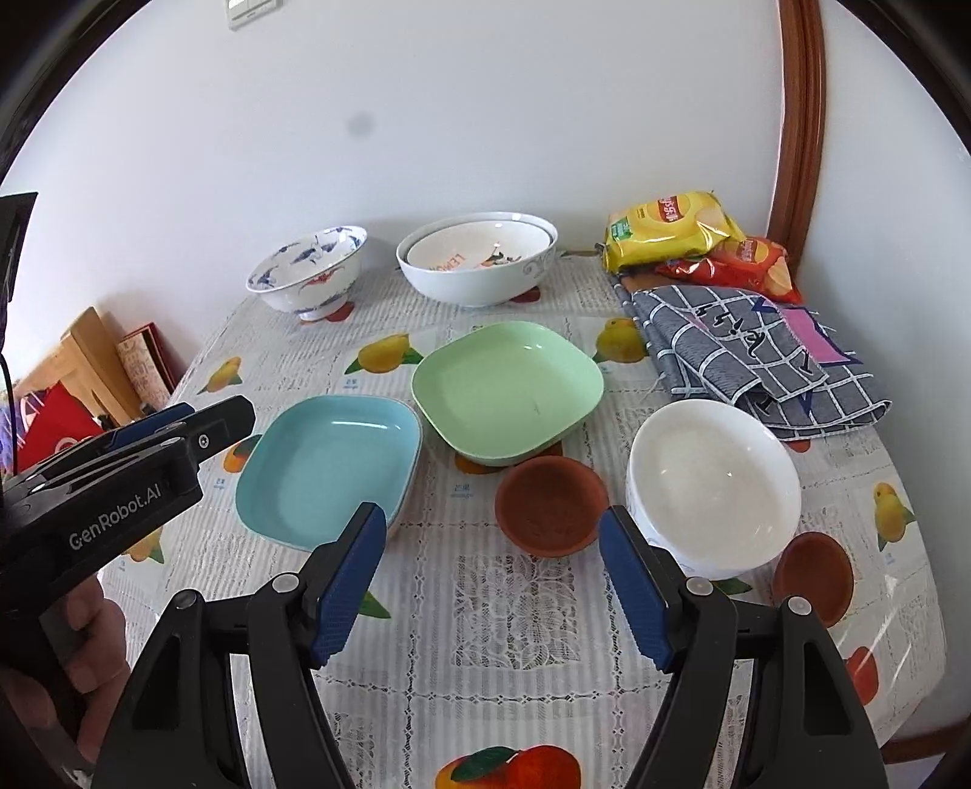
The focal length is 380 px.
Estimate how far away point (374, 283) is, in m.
0.517
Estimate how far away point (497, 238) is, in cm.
48.8
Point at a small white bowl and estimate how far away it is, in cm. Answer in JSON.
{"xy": [473, 253], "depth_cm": 49.5}
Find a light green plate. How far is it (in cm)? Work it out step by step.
Pixel: (510, 387)
Edges: (437, 431), (576, 347)
Size in the image = √((576 - 437)² + (431 - 347)²) = 162 px
True size ≈ 14.3 cm
Depth = focal length · true size / size in the image = 380 · 14.3 / 162 = 33.5 cm
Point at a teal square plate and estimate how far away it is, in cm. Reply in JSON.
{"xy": [332, 453], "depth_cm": 29.6}
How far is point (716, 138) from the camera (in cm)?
38.5
